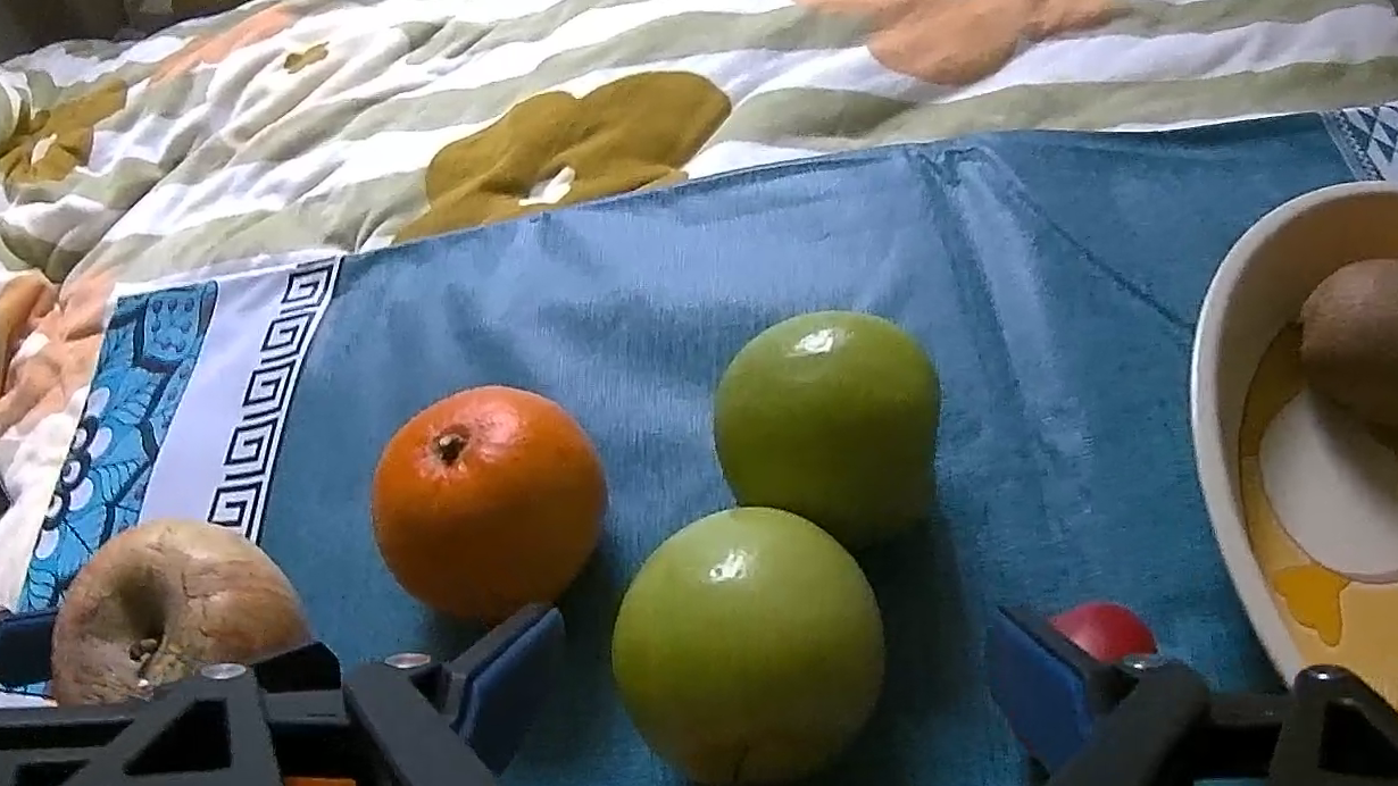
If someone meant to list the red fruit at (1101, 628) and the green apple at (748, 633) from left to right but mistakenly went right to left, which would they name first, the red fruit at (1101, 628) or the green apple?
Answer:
the red fruit
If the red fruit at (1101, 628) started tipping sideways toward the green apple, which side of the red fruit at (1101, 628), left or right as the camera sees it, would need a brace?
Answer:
left
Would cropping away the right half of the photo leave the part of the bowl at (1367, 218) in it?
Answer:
no
